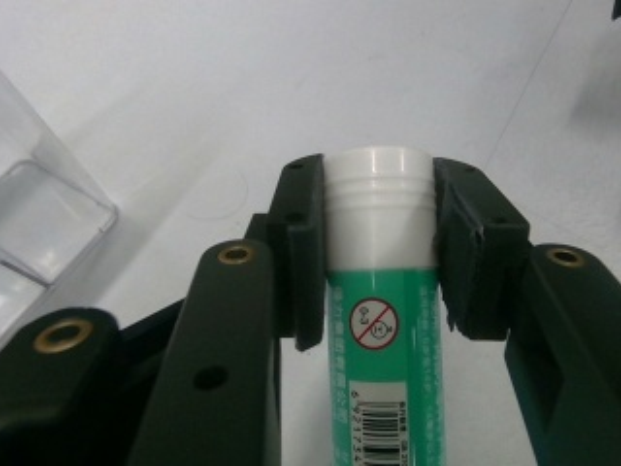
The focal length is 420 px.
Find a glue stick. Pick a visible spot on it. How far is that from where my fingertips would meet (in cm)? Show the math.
Where the fingertips would meet: pixel (368, 215), depth ~ 10.8 cm
Glue stick: pixel (379, 189), depth ~ 8.7 cm
Forward = object depth - fingertip depth = 8.7 - 10.8 = -2.1 cm
Right of the fingertips ~ 0.1 cm
Down from the fingertips ~ -0.4 cm
Total distance = sqrt(forward**2 + right**2 + down**2) = sqrt((-2.1)**2 + 0.1**2 + (-0.4)**2) = 2.1 cm
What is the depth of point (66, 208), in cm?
18.6
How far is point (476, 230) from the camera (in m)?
0.079
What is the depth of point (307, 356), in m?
0.171
